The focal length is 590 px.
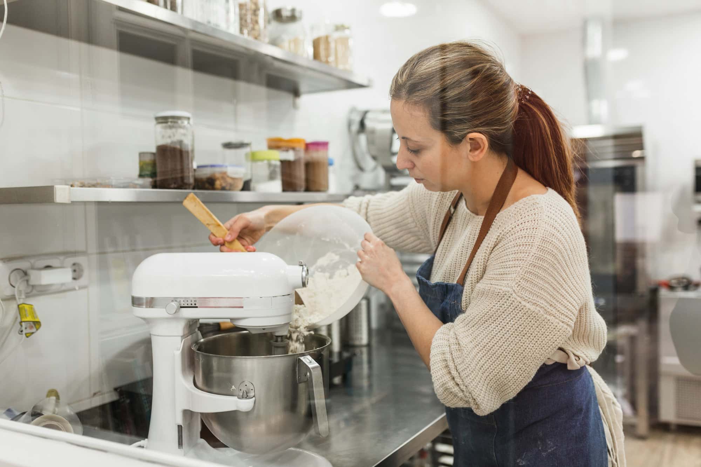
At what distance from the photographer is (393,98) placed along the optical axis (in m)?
0.95

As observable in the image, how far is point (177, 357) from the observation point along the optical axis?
3.04 feet

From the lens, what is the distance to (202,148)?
1.44m

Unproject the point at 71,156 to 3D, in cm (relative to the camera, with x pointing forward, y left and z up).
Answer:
(112, 52, 15)

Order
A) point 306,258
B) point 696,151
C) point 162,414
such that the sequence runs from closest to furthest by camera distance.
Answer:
point 696,151, point 162,414, point 306,258

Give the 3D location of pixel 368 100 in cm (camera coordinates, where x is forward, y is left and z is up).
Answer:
(125, -4, 28)

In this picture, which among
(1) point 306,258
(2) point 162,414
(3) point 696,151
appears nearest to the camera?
(3) point 696,151

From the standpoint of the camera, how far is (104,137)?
118 centimetres

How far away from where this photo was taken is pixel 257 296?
89cm

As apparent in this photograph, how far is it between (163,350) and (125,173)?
1.40ft

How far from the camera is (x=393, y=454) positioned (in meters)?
1.08

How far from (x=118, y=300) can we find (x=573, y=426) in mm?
856

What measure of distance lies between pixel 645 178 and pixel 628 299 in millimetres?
191

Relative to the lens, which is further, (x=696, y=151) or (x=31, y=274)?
(x=31, y=274)

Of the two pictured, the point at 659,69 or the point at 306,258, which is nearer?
the point at 659,69

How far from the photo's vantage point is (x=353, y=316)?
1.20 meters

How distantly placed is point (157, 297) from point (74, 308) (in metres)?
0.32

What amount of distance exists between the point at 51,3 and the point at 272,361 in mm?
771

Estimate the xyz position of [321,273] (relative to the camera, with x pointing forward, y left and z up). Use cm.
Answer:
(111, 5, -8)

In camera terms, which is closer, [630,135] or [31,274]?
[630,135]

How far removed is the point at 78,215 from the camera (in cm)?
110

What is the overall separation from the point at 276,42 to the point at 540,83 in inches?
36.5

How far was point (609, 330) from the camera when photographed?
3.10 feet
